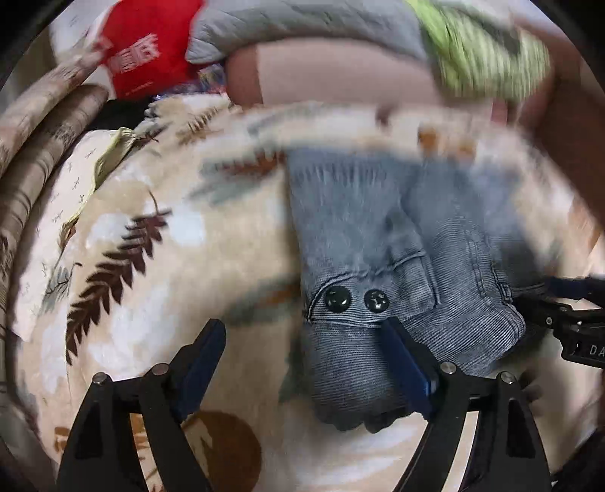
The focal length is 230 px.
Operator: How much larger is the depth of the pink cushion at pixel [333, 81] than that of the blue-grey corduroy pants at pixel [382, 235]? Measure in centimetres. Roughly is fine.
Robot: 27 cm
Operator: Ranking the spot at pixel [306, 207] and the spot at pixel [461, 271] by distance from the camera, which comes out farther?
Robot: the spot at pixel [306, 207]
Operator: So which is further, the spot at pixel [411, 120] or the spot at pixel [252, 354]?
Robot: the spot at pixel [411, 120]
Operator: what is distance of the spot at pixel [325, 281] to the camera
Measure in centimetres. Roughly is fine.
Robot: 12 cm
